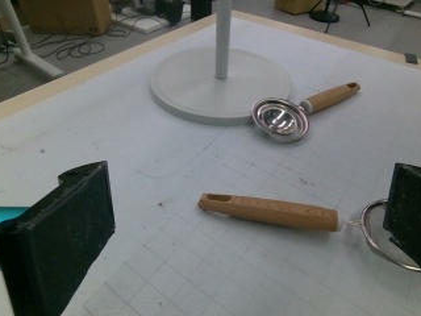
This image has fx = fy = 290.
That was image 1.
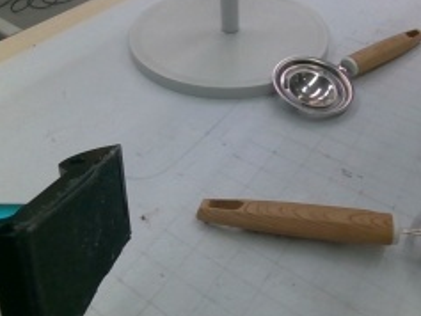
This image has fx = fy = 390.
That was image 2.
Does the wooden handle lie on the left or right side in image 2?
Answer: Right.
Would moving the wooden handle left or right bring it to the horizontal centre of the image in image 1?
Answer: Left.
